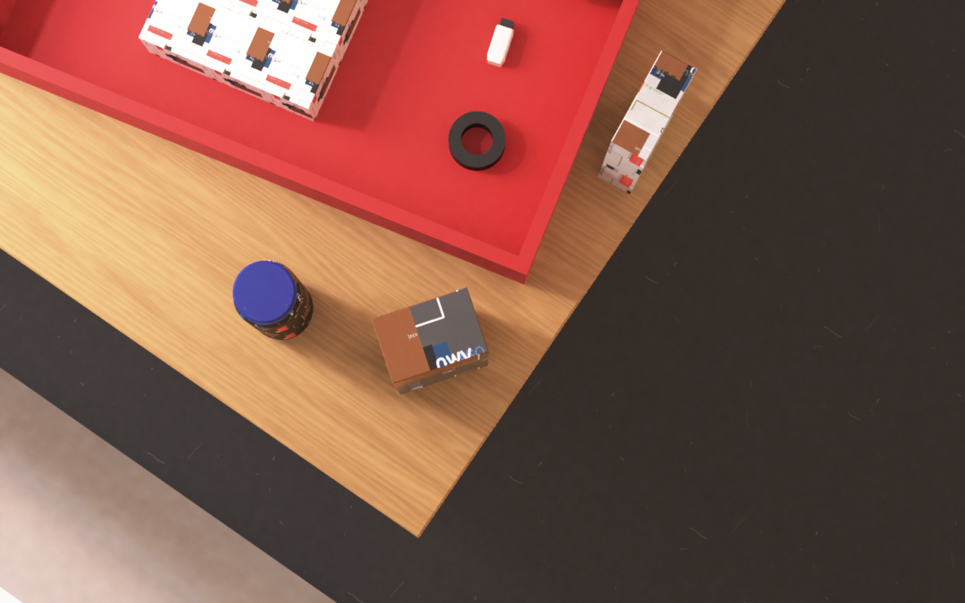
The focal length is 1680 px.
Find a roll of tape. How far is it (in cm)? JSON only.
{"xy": [485, 124], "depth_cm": 166.9}
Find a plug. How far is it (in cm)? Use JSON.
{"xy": [500, 42], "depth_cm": 168.2}
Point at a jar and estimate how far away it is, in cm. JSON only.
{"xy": [272, 300], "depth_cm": 152.5}
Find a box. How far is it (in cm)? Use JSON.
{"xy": [431, 341], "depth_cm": 150.3}
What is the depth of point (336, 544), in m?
2.45
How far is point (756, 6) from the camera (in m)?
1.71
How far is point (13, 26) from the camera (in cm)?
169.8
